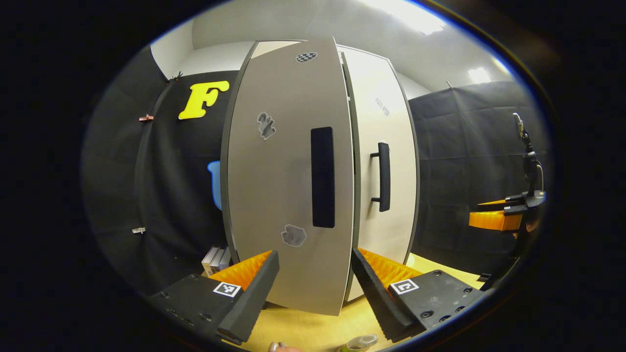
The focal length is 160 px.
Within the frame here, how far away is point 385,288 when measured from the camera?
66 mm

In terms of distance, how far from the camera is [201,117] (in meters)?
0.674

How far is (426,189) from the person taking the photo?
0.890 metres

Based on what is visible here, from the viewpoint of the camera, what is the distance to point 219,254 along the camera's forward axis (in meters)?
0.466

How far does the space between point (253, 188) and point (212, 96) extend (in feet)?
2.866

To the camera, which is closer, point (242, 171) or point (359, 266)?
point (359, 266)

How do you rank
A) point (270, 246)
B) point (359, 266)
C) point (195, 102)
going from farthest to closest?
point (195, 102) → point (270, 246) → point (359, 266)

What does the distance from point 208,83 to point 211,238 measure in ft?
3.611

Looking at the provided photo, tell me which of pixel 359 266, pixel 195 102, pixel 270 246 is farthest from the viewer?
pixel 195 102

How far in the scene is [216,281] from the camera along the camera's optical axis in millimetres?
65

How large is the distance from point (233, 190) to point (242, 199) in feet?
0.125

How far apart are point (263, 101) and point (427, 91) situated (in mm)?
2738

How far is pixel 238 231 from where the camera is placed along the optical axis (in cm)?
32.2

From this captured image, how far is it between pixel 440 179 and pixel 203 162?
1466 millimetres

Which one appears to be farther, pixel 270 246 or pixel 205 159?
pixel 205 159

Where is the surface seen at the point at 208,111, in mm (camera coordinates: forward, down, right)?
(691, -444, -610)

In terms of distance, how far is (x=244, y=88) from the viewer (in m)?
0.314

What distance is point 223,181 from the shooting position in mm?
326

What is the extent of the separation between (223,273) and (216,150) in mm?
833

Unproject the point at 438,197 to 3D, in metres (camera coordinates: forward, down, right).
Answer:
(0.804, 0.154, 0.866)

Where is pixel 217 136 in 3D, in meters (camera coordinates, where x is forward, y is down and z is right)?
(0.730, -0.260, -0.527)

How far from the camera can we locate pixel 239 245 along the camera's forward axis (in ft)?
1.069

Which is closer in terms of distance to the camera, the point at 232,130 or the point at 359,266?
the point at 359,266
